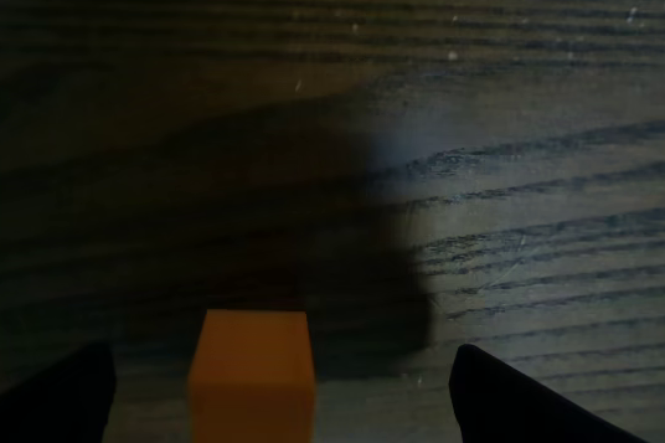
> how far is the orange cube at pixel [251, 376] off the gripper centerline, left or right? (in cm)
0.4 to the left
